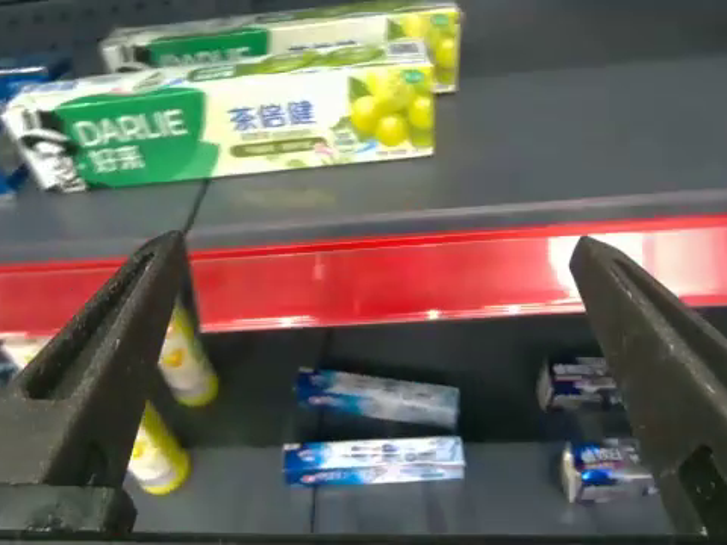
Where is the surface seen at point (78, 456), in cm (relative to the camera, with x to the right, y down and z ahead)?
(-4.3, 2.8, 7.2)

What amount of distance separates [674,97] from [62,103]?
1.103 feet

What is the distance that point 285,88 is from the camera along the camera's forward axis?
0.778ft

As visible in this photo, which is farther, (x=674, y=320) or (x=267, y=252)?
(x=267, y=252)

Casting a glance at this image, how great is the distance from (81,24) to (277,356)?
1.490 ft

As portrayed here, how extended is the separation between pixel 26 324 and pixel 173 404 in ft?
1.445

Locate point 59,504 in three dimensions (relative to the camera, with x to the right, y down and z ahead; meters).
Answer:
(-0.038, 0.029, 0.060)

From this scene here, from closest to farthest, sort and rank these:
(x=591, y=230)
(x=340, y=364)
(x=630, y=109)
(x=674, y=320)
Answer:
1. (x=674, y=320)
2. (x=591, y=230)
3. (x=630, y=109)
4. (x=340, y=364)

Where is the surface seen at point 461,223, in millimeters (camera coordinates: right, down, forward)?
(43, -22, 220)

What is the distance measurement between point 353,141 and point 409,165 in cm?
3.1

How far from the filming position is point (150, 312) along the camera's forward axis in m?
0.103

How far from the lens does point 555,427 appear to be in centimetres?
60.6

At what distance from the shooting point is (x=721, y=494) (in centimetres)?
7.7

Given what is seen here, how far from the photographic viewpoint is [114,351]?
0.086 meters

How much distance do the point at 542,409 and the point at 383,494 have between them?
22.6 cm

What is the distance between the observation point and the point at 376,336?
0.716 metres

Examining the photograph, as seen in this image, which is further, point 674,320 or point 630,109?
point 630,109

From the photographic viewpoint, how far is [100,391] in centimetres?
8.1

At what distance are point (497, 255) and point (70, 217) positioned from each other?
0.219 metres

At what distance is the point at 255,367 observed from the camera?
2.266 ft

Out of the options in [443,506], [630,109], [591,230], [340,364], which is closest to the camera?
[591,230]

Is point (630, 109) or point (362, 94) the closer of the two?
point (362, 94)

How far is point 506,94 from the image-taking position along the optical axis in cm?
31.3
